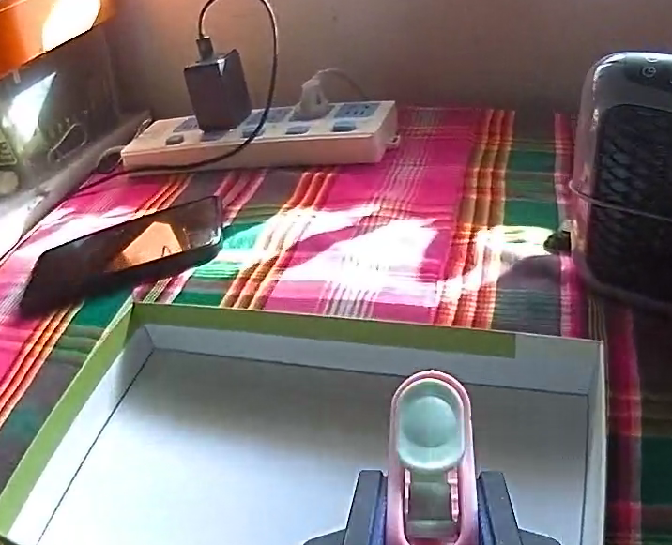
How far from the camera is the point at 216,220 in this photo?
0.404m

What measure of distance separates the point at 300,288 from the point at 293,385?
0.077 m

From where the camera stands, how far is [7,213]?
54.9 cm

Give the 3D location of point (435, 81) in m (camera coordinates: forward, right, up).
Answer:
(0.552, 0.094, 0.193)

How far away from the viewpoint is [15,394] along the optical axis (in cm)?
32.2

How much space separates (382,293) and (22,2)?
47.5cm

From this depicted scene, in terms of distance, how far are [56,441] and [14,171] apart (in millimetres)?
461

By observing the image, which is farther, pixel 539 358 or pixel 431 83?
pixel 431 83

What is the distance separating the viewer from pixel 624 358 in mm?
256

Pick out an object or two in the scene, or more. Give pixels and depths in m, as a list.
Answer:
- pink clip-on lens (431,485): 0.104 m

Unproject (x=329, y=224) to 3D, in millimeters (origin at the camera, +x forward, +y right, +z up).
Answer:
(391, -4, 32)

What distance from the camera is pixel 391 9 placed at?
52.9cm

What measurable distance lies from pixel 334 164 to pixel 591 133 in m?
0.250

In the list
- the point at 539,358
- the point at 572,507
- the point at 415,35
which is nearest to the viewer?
the point at 572,507

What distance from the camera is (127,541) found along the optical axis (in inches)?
8.86

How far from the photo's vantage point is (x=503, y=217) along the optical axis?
37.0 cm

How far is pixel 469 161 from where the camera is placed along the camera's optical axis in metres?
0.439

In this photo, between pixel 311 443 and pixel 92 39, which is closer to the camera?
pixel 311 443
